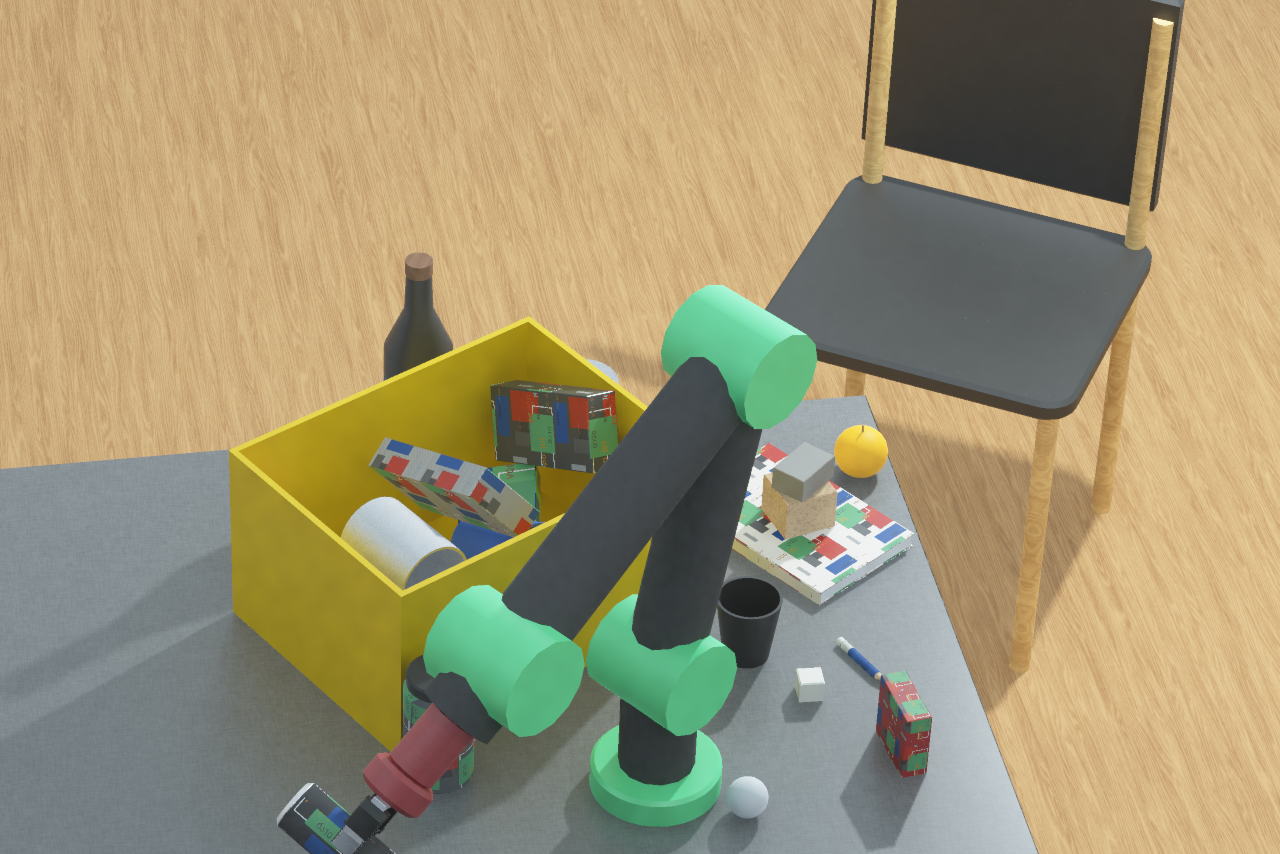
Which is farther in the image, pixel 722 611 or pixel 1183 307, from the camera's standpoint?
pixel 1183 307

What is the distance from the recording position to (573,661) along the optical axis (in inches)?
161.00

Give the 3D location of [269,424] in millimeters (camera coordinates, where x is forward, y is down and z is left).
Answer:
(6292, -4, 536)

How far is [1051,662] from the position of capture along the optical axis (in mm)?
5934

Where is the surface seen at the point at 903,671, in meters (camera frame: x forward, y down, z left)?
(4.521, 0.254, -0.274)

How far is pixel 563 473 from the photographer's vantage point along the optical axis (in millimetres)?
4806

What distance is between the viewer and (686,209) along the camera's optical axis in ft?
22.198

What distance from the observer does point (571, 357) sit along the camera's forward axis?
4702 mm

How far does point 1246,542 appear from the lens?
615.8 centimetres

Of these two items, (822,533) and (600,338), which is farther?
(600,338)

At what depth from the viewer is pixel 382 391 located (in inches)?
182.93

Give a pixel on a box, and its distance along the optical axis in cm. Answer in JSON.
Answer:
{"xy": [903, 724], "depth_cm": 447.0}

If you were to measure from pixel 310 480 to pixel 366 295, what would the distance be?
1929 mm

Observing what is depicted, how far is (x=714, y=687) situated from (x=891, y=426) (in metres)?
2.012

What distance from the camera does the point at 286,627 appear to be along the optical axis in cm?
459.2

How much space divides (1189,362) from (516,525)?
7.212 ft

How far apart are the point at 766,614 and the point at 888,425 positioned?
5.664 feet

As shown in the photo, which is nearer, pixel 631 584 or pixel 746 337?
pixel 746 337
